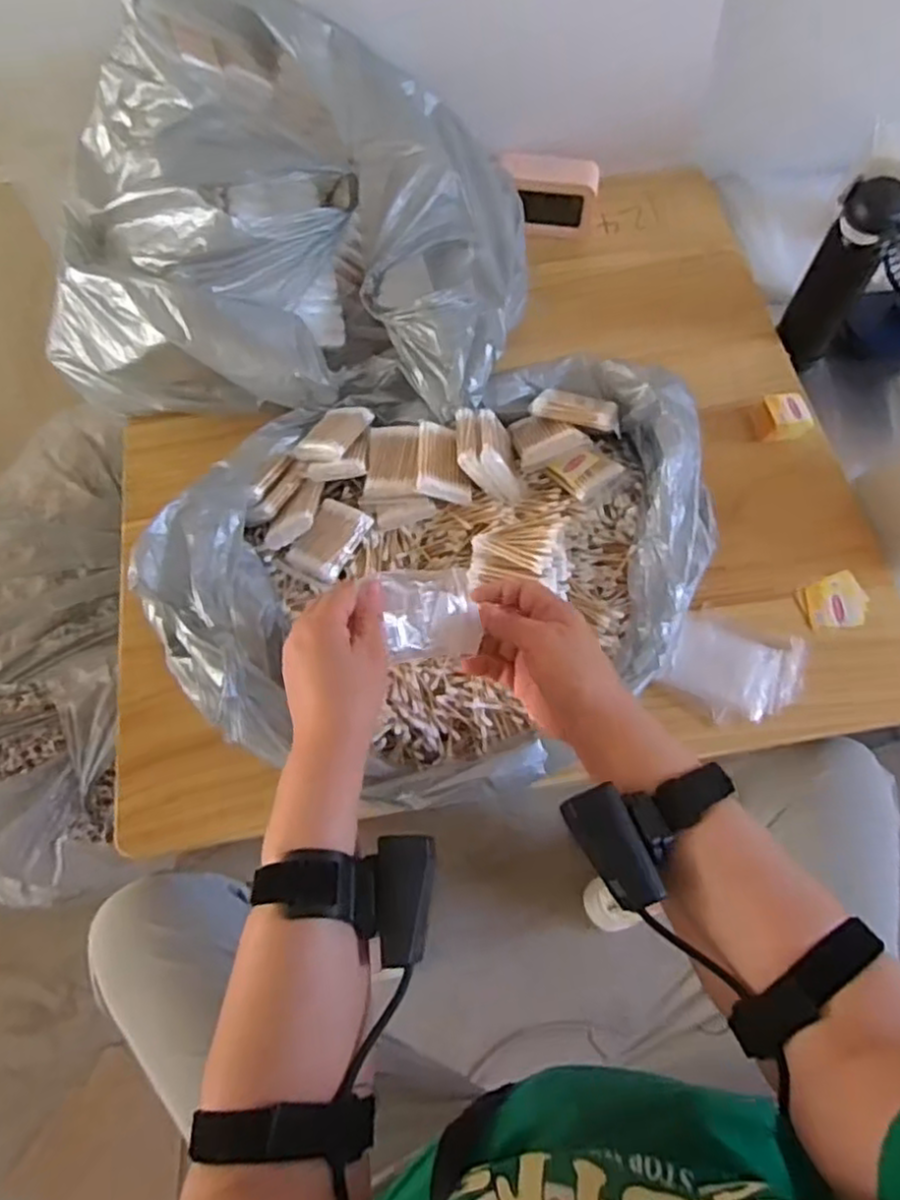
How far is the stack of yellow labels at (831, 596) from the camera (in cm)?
70.2
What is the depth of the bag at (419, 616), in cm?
52.5
